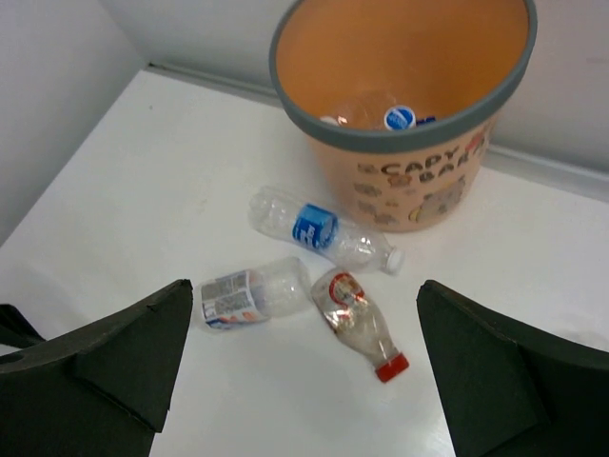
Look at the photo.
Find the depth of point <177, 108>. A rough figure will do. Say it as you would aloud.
Seven hundred forty-one millimetres
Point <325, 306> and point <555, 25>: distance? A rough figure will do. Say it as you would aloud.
Four hundred one millimetres
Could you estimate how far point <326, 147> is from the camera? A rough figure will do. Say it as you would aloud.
Three hundred fifty-four millimetres
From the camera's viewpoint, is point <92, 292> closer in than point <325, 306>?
No
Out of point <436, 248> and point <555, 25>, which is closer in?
Point <555, 25>
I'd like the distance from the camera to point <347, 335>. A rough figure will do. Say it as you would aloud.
Four hundred sixty-three millimetres
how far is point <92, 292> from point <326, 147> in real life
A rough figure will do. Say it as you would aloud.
Four hundred ninety millimetres
